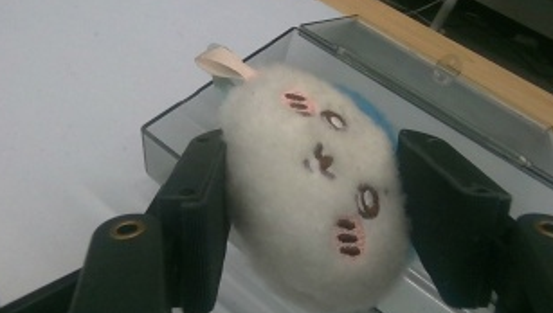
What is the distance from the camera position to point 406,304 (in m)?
0.191

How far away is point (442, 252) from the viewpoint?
0.081 meters

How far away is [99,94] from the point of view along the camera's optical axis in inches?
9.07

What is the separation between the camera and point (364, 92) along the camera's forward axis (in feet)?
0.783

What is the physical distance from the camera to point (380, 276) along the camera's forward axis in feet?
0.286

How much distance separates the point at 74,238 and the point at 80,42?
14.2 centimetres

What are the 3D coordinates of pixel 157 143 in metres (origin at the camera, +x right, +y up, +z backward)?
(-0.049, 0.006, -0.162)

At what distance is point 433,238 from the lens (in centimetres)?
8.3

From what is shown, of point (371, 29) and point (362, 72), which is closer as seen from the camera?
point (362, 72)

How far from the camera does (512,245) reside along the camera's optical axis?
0.225ft

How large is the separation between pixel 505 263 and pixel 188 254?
0.055 m

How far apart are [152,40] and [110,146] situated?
3.83 inches

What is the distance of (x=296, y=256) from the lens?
82mm

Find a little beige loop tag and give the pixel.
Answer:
[222, 62]

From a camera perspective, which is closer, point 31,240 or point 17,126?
point 31,240

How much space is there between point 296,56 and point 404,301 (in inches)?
5.99

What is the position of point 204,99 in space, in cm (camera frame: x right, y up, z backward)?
(-3.6, 2.8, -19.3)

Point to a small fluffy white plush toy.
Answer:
(319, 196)

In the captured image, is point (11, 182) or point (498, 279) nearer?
point (498, 279)
